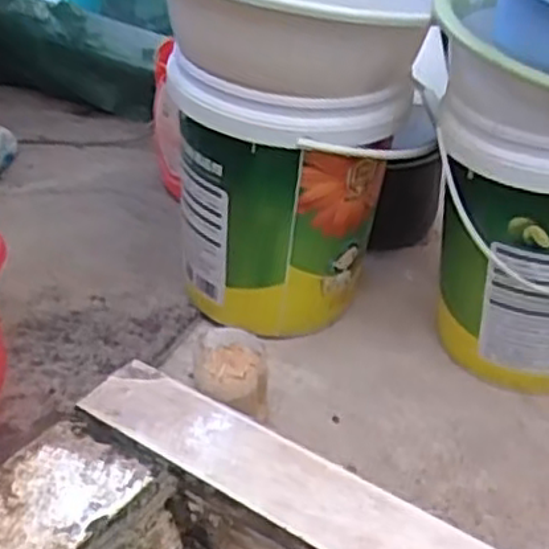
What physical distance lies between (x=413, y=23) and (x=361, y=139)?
145 mm

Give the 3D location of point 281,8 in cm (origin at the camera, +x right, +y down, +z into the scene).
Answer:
(0.7, -26.8, 87.6)

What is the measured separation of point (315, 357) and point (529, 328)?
0.291 m

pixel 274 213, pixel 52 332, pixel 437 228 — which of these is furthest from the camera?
pixel 437 228

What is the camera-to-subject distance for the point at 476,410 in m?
1.072

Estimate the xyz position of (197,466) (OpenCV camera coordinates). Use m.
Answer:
(-0.078, 0.194, 0.824)

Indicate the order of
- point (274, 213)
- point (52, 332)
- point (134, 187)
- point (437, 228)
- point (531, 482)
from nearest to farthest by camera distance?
point (531, 482) → point (274, 213) → point (52, 332) → point (437, 228) → point (134, 187)

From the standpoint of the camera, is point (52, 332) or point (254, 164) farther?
point (52, 332)

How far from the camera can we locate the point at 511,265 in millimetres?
974

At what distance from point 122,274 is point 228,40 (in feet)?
1.572

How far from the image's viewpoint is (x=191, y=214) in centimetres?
112.8

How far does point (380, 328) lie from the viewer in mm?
1202

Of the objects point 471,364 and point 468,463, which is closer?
point 468,463

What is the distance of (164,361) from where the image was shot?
1.140 meters

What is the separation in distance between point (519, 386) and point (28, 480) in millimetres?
636

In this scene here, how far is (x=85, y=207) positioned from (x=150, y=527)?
80.2cm

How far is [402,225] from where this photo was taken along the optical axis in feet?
4.446

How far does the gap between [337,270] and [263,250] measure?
11.1 centimetres

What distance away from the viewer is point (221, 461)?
2.712 ft

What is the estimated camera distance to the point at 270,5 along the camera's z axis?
876mm

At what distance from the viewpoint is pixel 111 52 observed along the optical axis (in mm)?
1644

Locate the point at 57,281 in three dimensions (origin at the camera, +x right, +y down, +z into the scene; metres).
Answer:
(-0.335, 0.012, 1.291)

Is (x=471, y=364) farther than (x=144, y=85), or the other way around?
(x=144, y=85)
